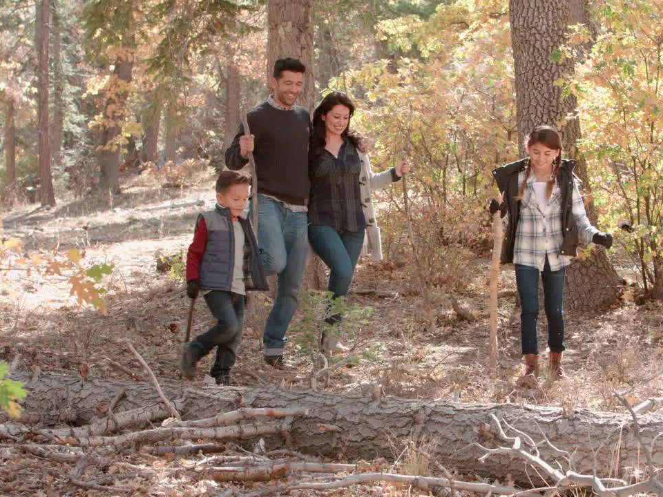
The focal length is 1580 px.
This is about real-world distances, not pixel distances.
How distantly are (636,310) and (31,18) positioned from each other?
1464 inches

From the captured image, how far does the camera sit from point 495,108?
19479mm

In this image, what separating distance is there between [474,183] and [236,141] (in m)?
8.88

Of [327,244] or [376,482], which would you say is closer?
[376,482]

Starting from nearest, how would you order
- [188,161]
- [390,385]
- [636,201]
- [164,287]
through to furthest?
1. [390,385]
2. [636,201]
3. [164,287]
4. [188,161]

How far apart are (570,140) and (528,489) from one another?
28.9ft

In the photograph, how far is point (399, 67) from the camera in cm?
1814

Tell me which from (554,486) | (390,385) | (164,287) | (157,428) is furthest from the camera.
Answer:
(164,287)

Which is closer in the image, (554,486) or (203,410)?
(554,486)

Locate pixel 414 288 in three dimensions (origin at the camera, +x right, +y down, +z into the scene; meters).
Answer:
(0.90, 0.43, 17.23)

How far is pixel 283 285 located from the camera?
11009mm

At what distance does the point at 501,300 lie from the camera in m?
17.3

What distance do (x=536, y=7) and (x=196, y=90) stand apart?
38743 mm

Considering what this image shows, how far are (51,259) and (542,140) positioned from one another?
554 centimetres

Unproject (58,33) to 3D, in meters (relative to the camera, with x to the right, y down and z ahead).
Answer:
(-8.61, -6.79, 49.71)

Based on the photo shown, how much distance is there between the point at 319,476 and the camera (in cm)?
738

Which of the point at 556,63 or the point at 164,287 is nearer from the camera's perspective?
the point at 556,63

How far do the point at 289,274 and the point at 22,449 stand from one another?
3.62 m

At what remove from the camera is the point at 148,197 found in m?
44.3

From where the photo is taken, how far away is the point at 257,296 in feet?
46.4

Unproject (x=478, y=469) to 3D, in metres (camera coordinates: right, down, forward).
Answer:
(0.69, 1.04, 7.46)

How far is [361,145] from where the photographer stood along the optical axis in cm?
1140

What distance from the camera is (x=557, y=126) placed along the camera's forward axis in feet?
50.4
